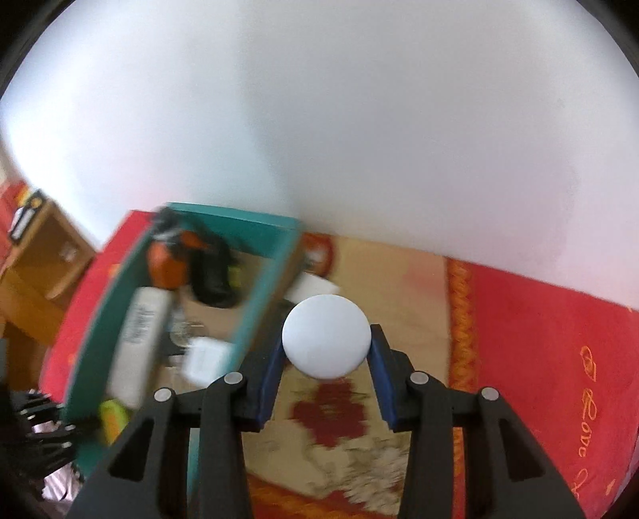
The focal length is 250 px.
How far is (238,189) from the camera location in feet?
0.82

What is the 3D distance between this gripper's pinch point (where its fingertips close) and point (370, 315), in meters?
0.06

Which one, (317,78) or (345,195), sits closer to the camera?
(317,78)

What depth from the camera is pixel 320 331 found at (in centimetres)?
10.0

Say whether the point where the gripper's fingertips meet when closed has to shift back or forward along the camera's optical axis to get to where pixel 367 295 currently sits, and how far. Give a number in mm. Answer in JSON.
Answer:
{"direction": "forward", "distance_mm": 58}

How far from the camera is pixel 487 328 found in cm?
15.7

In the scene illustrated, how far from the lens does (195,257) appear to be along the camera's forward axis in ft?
0.61

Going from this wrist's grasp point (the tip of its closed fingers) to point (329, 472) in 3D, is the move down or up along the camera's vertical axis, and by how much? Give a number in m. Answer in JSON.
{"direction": "down", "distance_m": 0.095}

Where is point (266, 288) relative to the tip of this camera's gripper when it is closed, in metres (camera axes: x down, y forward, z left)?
(-0.025, 0.008, 0.034)

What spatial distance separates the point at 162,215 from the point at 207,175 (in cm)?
8.4

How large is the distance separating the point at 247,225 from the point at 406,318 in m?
0.15

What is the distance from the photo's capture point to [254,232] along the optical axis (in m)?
0.20

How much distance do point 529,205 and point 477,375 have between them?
0.484 feet

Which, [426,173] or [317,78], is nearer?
[317,78]

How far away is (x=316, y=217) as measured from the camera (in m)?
0.25

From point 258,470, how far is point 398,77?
27.5cm

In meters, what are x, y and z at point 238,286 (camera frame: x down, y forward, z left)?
(0.015, 0.201, 0.074)

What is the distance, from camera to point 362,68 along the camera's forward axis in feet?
0.39

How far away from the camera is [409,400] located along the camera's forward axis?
0.219 feet

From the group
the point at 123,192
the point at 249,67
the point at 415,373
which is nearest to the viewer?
the point at 415,373

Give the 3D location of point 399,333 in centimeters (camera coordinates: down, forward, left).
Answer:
(4.7, 16.7, -5.4)

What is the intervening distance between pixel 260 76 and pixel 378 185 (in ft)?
0.44

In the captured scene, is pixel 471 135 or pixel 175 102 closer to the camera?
pixel 471 135

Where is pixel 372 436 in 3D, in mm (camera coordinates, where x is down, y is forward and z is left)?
(109, 129, -31)

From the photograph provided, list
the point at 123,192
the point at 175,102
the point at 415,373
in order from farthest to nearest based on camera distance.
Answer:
the point at 123,192
the point at 175,102
the point at 415,373

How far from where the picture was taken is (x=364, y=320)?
0.10m

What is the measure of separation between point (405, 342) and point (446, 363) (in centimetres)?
3.5
